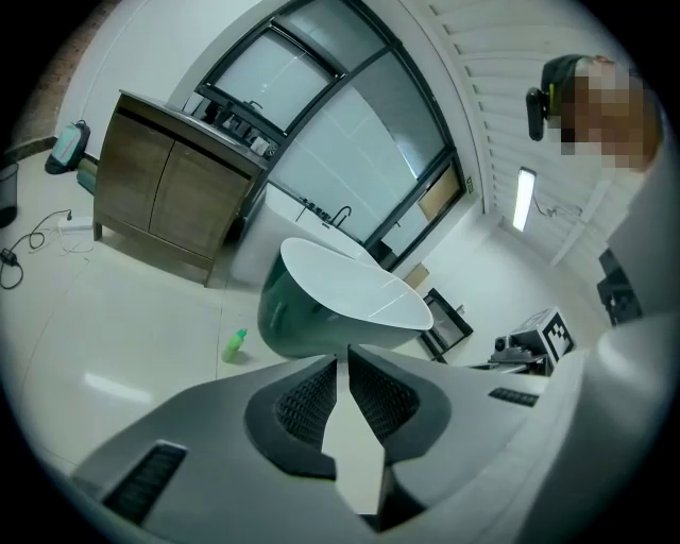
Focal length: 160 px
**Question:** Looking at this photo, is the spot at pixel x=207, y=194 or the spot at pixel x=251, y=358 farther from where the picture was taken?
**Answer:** The spot at pixel x=251, y=358

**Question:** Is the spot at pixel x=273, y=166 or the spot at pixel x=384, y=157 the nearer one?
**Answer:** The spot at pixel x=273, y=166

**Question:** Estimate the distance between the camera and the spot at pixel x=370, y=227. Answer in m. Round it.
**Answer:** 2.2 meters

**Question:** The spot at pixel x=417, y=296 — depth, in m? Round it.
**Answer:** 1.4 meters

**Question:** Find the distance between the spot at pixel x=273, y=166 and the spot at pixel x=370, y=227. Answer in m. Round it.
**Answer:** 1.4 meters

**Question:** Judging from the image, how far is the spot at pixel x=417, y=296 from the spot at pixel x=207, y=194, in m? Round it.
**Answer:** 1.6 meters

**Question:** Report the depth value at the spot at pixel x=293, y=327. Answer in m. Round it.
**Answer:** 0.7 meters

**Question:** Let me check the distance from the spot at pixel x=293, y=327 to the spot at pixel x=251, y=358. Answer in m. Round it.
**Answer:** 0.3 meters

